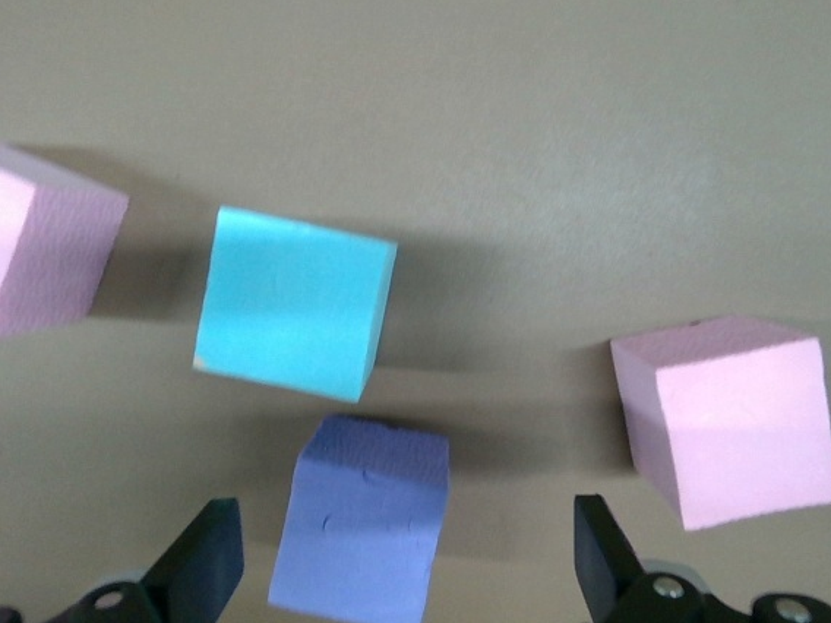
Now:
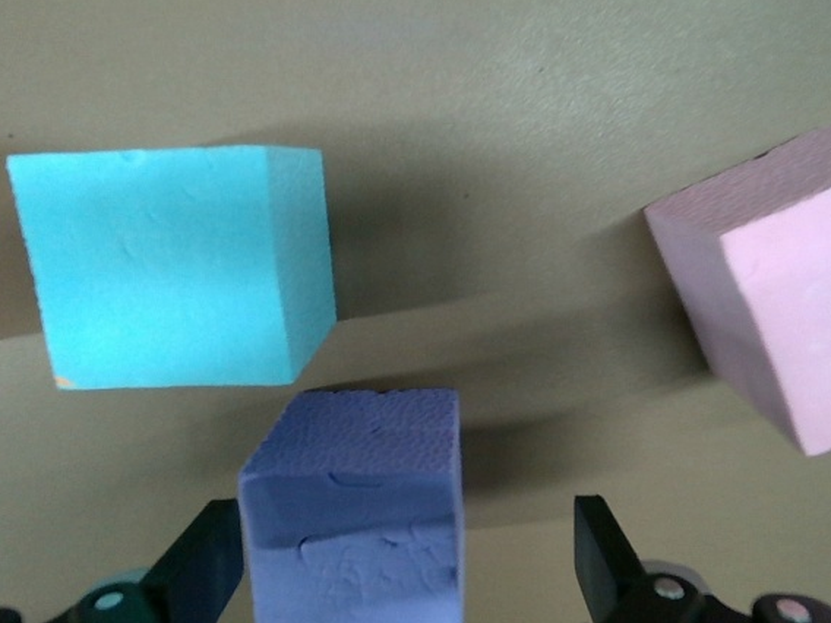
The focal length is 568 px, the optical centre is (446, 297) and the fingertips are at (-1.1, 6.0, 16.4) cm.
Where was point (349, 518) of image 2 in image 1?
[366, 507]
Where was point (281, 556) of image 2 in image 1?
[309, 524]
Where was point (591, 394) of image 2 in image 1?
[545, 466]
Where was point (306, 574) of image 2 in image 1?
[323, 541]
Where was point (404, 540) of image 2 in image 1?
[402, 533]
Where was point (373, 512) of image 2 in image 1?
[385, 507]
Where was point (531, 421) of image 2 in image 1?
[496, 478]
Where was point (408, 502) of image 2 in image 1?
[412, 505]
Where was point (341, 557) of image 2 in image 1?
[353, 535]
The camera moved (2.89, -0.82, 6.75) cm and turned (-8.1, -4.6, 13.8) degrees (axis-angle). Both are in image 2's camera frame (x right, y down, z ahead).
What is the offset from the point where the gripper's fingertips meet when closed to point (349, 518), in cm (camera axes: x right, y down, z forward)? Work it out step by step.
In image 1: (366, 507)
Lens distortion: small
Corrected for the turn = (366, 507) rotated by (8.1, 4.6, -13.8) degrees = (455, 427)
Disparity in x = 455 - 349 = 106 px
Pixels from centre = 455 - 446 = 9 px
Depth = (focal length * move right - pixels from centre * move ahead) / disparity = (568 * 2.89 - 9 * 6.75) / 106 = (1641.52 - 60.75) / 106 = 1580.77 / 106 = 14.9 cm
Right of the camera = (x - centre x) * depth / focal length = (349 - 446) * 14.9 / 568 = -2.5 cm
Down from the camera = (y - centre y) * depth / focal length = (518 - 297) * 14.9 / 568 = 5.8 cm
Offset = (right, down, depth) - fingertips = (-2.5, 5.8, 14.9) - (-1.1, 6.0, 16.4) = (-1.4, -0.2, -1.5) cm
If I closed now, would that point be between the fingertips? yes
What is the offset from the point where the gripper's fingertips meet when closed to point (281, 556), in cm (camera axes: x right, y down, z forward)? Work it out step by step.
In image 1: (309, 524)
Lens distortion: small
Corrected for the turn = (309, 524) rotated by (8.1, 4.6, -13.8) degrees = (406, 453)
Disparity in x = 406 - 281 = 125 px
Pixels from centre = 406 - 446 = -40 px
Depth = (focal length * move right - pixels from centre * move ahead) / disparity = (568 * 2.89 - (-40) * 6.75) / 125 = (1641.52 - (-270)) / 125 = 1911.52 / 125 = 15.3 cm
Right of the camera = (x - centre x) * depth / focal length = (281 - 446) * 15.3 / 568 = -4.4 cm
Down from the camera = (y - centre y) * depth / focal length = (556 - 297) * 15.3 / 568 = 7.0 cm
Offset = (right, down, depth) - fingertips = (-4.4, 7.0, 15.3) - (-1.1, 6.0, 16.4) = (-3.3, 1.0, -1.1) cm
If I closed now, would that point be between the fingertips? maybe
